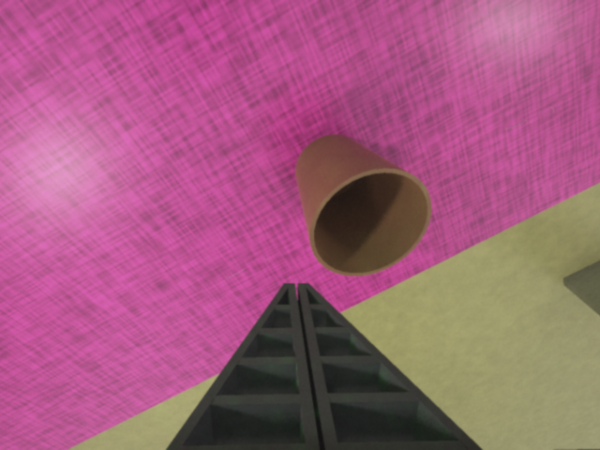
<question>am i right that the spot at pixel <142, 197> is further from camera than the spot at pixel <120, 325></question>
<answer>No.</answer>
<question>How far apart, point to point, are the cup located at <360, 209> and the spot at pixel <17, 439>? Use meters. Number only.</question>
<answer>0.466</answer>
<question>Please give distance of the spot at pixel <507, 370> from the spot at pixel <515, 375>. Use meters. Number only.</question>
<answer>0.095</answer>
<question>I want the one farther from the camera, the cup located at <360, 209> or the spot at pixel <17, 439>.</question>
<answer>spot at pixel <17, 439></answer>
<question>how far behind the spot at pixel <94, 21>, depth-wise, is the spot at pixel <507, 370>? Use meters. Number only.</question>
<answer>2.199</answer>
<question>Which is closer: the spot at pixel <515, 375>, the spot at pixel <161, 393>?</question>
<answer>spot at pixel <161, 393></answer>
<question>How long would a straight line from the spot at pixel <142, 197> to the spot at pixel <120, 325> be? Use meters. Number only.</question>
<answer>0.149</answer>
